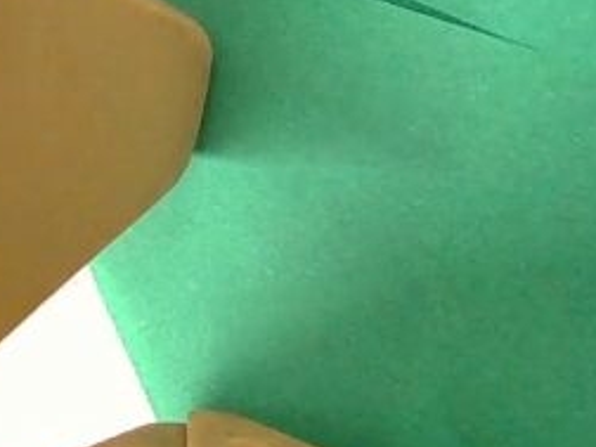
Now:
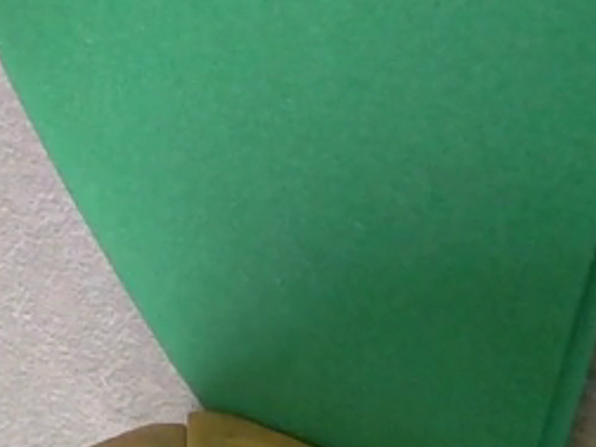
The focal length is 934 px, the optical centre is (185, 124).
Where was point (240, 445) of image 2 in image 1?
on the gripper
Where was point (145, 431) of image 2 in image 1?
on the gripper
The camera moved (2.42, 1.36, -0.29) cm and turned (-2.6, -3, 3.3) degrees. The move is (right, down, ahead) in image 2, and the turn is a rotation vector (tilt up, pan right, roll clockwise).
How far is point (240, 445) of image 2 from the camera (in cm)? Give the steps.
Same point in image 1: it moves with the camera, so can't triangulate
Depth by eye ≈ 8.3 cm
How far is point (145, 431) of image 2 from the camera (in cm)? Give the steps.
Same point in image 1: it moves with the camera, so can't triangulate
Depth by eye ≈ 8.6 cm
